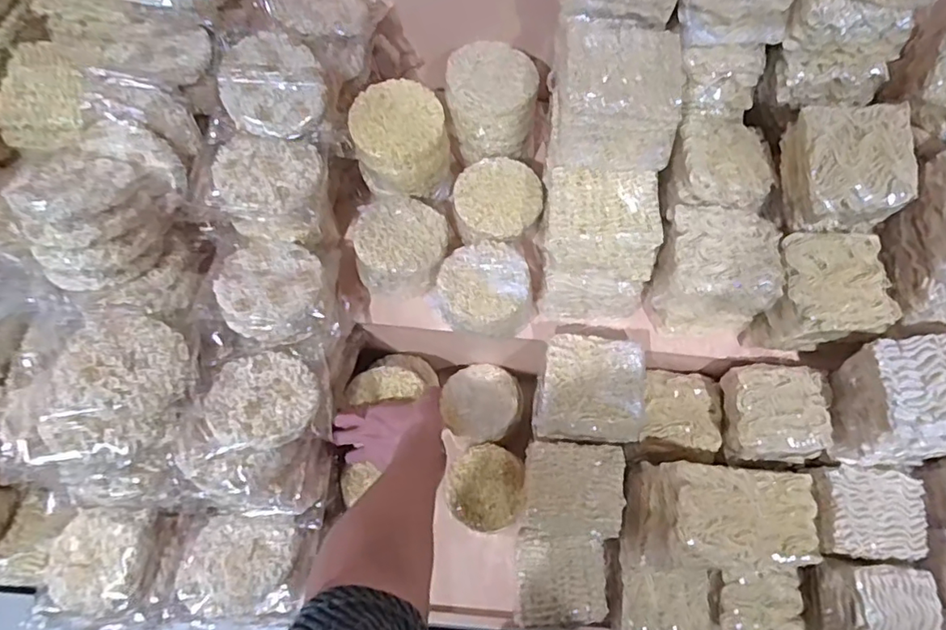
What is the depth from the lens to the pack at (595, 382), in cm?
70.7
